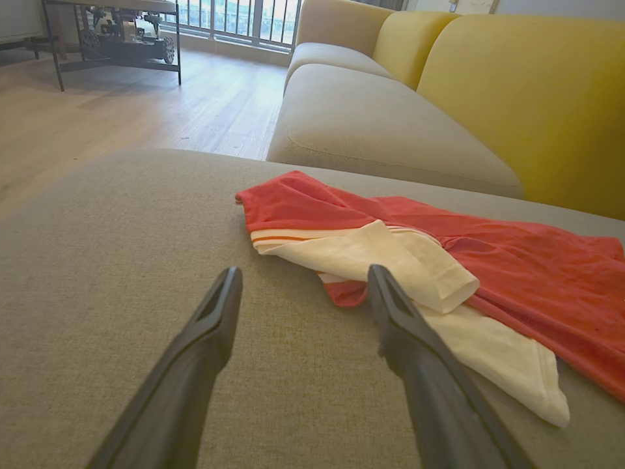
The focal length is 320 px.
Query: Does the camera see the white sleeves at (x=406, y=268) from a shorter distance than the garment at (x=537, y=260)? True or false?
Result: true
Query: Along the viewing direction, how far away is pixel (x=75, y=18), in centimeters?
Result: 173.8 cm
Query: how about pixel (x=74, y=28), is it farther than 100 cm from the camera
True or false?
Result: true
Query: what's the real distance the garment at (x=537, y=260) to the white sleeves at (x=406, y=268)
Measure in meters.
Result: 0.166 m
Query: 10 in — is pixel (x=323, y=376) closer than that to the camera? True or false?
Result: true
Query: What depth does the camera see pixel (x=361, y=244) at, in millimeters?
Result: 235 mm
